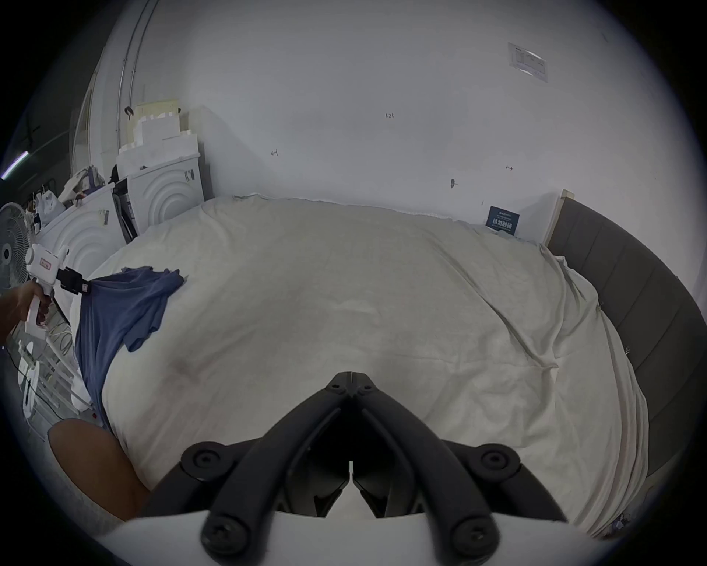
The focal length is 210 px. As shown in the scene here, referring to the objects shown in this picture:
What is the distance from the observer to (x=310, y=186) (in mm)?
1073

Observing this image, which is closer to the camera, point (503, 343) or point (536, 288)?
point (503, 343)

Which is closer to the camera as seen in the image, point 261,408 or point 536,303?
point 261,408

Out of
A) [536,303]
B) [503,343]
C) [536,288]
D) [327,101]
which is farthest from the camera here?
[327,101]

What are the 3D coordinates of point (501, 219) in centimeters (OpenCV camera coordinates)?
(75.8, -32.5, 86.8)

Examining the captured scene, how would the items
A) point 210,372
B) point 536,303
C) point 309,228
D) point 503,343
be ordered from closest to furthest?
point 210,372
point 503,343
point 536,303
point 309,228

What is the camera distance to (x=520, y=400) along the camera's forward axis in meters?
0.228

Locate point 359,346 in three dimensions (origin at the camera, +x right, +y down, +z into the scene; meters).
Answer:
(0.009, 0.102, 0.324)

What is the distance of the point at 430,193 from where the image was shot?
36.35 inches

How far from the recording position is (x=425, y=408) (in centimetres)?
24.1

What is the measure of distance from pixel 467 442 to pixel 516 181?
43.30 inches

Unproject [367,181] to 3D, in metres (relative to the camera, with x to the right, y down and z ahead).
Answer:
(0.072, -0.514, 0.978)

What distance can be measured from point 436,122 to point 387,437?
3.577 ft

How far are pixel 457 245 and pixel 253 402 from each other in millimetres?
691

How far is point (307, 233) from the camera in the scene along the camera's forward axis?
646mm

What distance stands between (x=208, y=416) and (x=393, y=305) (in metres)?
0.369

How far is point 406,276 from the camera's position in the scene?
0.480 m

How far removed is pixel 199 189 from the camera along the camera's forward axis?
1.097m

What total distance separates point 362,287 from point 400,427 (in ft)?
1.270

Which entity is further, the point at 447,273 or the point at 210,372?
the point at 447,273

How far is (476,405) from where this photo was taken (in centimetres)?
23.7

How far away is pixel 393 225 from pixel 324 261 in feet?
1.123

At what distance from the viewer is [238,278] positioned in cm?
44.4
